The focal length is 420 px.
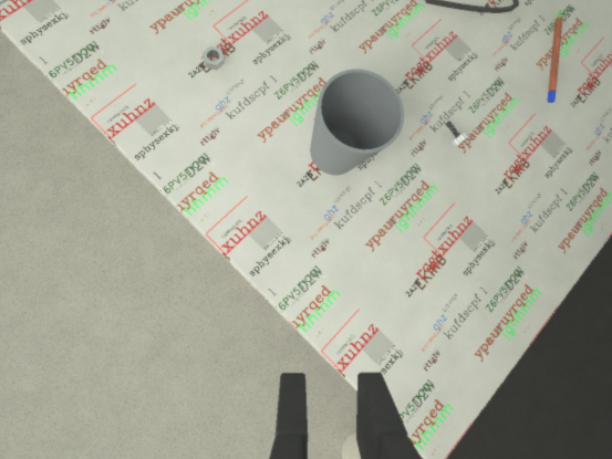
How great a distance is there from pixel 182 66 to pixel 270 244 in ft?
0.67

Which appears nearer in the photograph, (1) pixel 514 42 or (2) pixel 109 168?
(1) pixel 514 42

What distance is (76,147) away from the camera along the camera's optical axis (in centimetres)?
99.1

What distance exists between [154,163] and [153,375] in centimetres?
68.4

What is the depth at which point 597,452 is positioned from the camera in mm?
547

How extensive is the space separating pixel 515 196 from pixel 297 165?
24.8 cm

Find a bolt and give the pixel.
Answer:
[456,134]

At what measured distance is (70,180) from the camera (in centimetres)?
97.7

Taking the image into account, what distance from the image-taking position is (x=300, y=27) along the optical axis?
1.502 feet

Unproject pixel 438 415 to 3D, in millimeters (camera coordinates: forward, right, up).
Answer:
(413, 130, -182)

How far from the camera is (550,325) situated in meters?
0.82

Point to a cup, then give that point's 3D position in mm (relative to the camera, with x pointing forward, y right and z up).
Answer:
[354, 120], at (415, 49, 109)

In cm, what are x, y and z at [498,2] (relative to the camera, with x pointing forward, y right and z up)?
(50.8, 23.7, 28.0)

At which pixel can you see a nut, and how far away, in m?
(213, 52), 0.430 m

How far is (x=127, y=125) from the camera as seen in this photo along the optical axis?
0.41 m

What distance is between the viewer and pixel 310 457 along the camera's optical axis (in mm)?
965

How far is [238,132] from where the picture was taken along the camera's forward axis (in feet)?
1.40

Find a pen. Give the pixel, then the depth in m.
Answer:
[555,59], 0.499 m

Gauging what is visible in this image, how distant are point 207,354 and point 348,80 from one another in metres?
0.78
